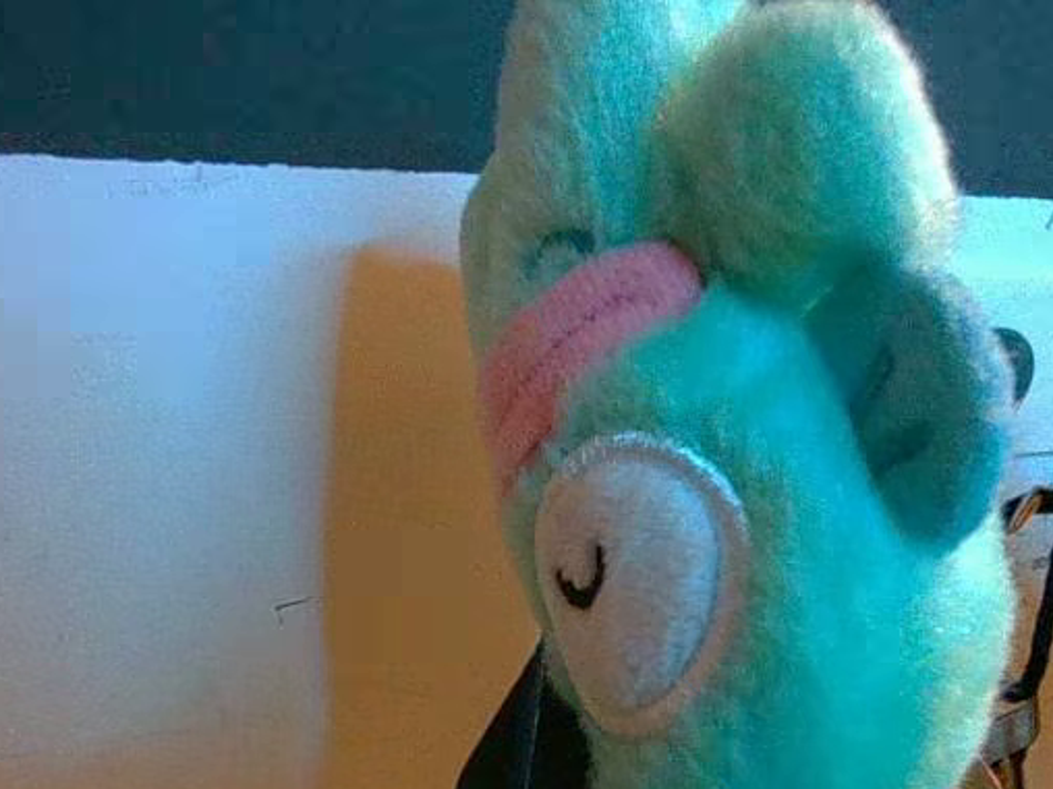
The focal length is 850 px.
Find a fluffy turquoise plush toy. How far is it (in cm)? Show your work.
Location: (747, 402)
Edge pixels: (505, 516), (1005, 440)
Size in the image = sqrt((1005 - 505)^2 + (516 - 440)^2) = 506 px
True size: about 3.8 cm
Depth = focal length * true size / size in the image = 850 * 3.8 / 506 = 6.4 cm
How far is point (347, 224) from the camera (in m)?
0.12
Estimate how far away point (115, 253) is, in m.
0.11
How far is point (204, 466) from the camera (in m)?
0.12
